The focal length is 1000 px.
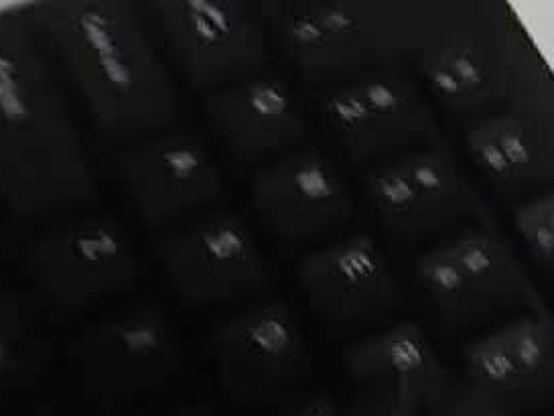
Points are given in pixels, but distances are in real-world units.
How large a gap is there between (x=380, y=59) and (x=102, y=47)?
0.170ft

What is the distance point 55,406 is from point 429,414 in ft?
0.277

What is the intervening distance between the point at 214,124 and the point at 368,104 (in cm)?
2.9

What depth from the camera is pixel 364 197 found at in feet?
0.595

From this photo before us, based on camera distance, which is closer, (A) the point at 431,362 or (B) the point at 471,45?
(A) the point at 431,362

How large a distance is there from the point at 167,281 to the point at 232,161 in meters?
0.025

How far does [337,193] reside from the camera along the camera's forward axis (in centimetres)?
18.0

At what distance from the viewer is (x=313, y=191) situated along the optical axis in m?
0.181

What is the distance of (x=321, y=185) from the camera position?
0.594ft

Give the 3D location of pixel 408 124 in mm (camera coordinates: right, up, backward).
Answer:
(25, 16, -186)

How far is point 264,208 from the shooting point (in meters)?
0.179

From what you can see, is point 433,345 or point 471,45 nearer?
point 433,345

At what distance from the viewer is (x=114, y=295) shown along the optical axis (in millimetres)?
175

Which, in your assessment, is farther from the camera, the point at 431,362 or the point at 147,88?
the point at 147,88

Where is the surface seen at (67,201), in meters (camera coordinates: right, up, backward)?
(-0.036, 0.001, -0.181)

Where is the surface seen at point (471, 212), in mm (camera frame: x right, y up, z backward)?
(36, -1, -181)

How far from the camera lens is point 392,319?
0.173 metres

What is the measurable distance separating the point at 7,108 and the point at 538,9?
114 mm

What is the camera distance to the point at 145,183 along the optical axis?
0.595 ft

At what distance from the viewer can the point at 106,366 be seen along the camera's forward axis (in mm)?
169

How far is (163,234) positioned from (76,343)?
0.024 metres
